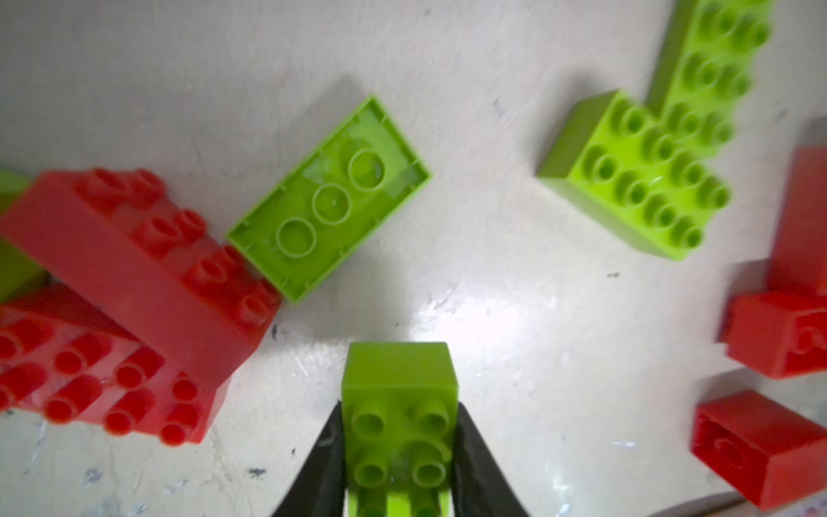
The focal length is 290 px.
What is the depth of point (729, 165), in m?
0.131
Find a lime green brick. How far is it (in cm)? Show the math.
Pixel: (357, 178)
Opposite edges: (260, 271), (401, 136)
Span in pixels = √((401 - 260)² + (271 - 136)²) = 195 px
Actual span ≈ 6.4 cm
Depth = focal length · actual span / span in pixels = 290 · 6.4 / 195 = 9.5 cm
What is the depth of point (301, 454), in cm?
13.1
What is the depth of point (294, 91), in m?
0.099
